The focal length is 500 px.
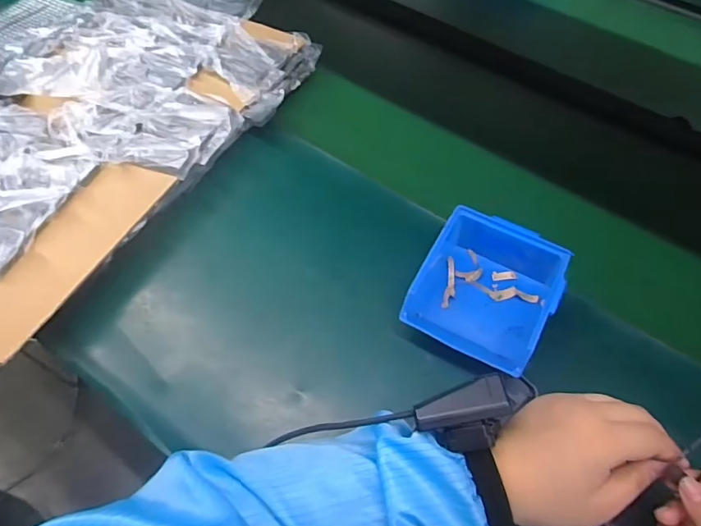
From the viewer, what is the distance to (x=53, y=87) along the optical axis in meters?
0.604

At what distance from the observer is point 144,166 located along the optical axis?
0.577 meters

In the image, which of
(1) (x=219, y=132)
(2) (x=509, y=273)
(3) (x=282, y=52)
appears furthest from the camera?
(3) (x=282, y=52)

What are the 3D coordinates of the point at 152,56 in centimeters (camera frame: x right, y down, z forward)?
(-24.8, -26.4, 64.8)

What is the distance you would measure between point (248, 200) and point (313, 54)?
0.235 meters

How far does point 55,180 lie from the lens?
0.549 m

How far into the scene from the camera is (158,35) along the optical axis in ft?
2.202

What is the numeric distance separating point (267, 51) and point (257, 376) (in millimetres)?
416

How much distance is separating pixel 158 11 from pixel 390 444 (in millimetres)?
651

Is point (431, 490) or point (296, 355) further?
point (296, 355)

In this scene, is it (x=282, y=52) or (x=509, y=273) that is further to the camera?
(x=282, y=52)

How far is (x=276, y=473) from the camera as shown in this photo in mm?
367

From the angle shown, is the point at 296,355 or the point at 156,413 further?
the point at 296,355

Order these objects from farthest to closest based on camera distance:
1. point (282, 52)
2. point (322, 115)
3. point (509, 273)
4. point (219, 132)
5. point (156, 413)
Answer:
point (322, 115) → point (282, 52) → point (219, 132) → point (509, 273) → point (156, 413)

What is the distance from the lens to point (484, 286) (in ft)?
1.675

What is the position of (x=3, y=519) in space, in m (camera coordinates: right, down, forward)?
(-0.641, 0.476, 1.006)

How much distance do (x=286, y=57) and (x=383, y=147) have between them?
0.590ft

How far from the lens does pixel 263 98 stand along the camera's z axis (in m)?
0.633

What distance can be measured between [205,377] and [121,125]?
30.3 centimetres

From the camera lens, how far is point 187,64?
2.108 ft

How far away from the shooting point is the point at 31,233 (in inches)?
20.37

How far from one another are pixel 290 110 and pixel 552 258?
17.53 inches

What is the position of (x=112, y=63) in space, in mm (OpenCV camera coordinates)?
(-289, -247, 634)
